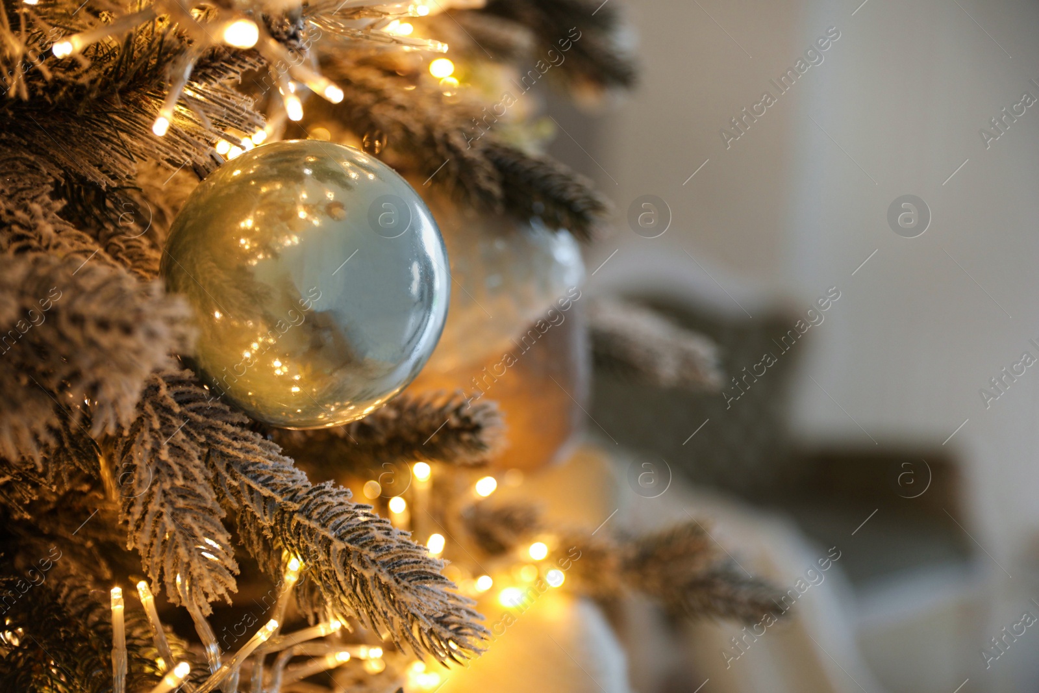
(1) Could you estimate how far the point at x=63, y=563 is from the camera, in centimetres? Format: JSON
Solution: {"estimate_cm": 26.6}
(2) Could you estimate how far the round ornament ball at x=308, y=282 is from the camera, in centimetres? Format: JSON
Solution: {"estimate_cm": 21.9}
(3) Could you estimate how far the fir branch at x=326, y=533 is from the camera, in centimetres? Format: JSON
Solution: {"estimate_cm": 22.6}
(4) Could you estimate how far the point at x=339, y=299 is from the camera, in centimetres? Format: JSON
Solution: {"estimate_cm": 22.0}
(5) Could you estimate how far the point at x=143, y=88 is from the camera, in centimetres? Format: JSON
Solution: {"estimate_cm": 23.9}
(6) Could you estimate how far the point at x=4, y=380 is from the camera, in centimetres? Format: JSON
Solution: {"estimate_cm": 18.3}
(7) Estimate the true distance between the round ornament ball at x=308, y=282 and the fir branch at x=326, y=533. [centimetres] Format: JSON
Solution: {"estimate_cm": 6.9}
